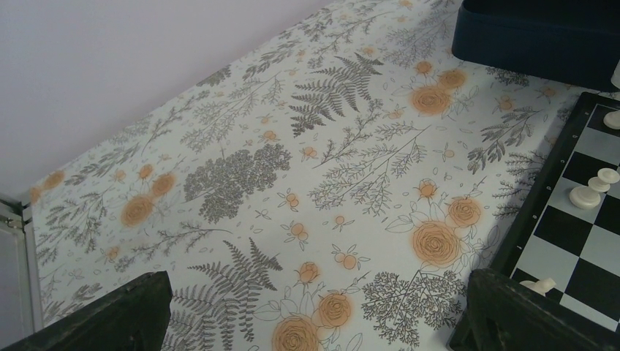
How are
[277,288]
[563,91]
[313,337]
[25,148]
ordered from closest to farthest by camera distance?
[313,337] < [277,288] < [563,91] < [25,148]

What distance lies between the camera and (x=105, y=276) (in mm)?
329

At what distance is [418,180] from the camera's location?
0.314 meters

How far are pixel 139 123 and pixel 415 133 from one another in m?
0.378

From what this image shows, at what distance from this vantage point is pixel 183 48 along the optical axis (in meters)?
0.440

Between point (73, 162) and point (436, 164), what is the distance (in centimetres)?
47.1

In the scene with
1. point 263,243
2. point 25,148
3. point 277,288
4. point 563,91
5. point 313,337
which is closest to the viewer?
point 313,337

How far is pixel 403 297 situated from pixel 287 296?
10.0 cm

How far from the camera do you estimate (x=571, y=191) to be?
25.6 cm

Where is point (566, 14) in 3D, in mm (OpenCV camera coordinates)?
(318, -199, 390)

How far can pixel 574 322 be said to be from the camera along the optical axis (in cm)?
6.0

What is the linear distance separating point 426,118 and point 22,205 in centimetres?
54.4

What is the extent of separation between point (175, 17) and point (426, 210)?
38.6 cm

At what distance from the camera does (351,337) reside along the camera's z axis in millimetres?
253

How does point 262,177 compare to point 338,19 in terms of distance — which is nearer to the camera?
point 262,177

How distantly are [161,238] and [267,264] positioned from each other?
0.417 feet

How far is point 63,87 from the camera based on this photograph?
38.5 centimetres

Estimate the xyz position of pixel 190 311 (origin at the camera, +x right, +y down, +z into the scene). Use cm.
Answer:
(-11.2, 12.7, 29.0)

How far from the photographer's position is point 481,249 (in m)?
0.267

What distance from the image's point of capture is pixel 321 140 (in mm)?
366

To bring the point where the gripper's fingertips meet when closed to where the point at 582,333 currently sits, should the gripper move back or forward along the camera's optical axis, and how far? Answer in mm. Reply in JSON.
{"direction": "back", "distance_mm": 39}

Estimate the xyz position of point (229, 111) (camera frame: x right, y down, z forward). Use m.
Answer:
(-0.110, -0.085, 0.425)

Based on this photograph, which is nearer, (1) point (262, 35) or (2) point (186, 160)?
(2) point (186, 160)

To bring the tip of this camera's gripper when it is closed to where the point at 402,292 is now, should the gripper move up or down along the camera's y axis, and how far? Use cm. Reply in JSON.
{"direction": "down", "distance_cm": 6.3}

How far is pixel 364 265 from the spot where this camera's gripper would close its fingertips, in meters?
0.196

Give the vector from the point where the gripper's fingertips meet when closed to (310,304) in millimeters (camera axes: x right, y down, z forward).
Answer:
(-3, 77, 177)

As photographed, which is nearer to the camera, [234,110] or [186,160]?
[186,160]
